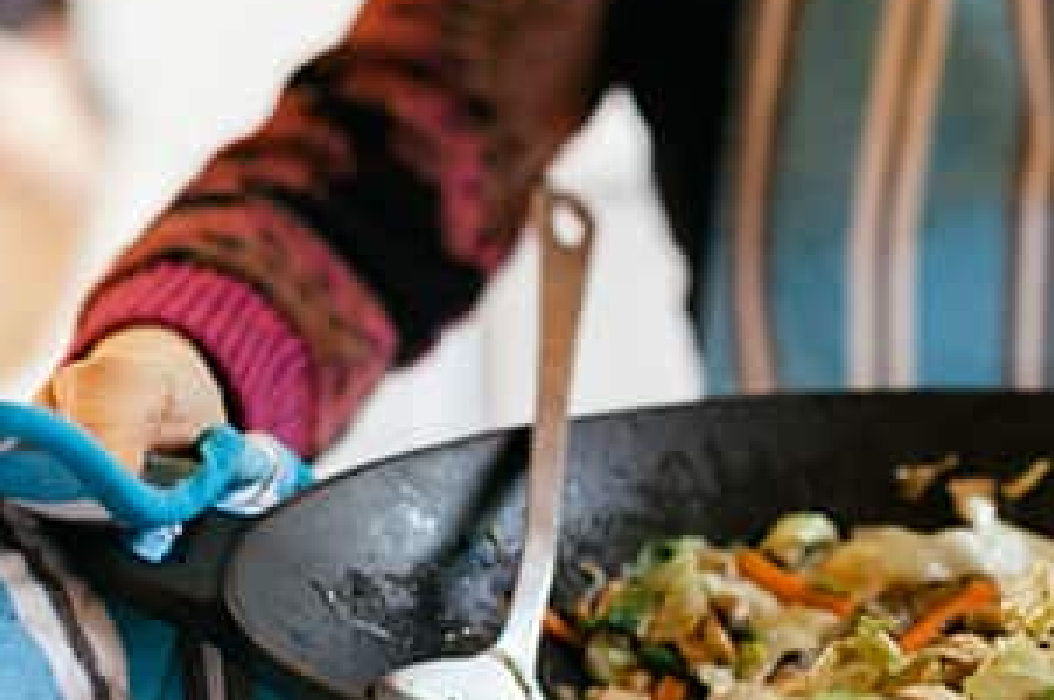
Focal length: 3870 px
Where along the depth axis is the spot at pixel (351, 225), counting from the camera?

124.5 cm

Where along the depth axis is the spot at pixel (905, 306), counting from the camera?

142.0 cm

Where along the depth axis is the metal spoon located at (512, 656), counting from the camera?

105.1 cm

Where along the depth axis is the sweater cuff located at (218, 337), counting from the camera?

113.5 cm

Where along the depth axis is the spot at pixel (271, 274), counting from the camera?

117.8 cm

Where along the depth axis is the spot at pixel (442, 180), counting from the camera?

128.0 cm

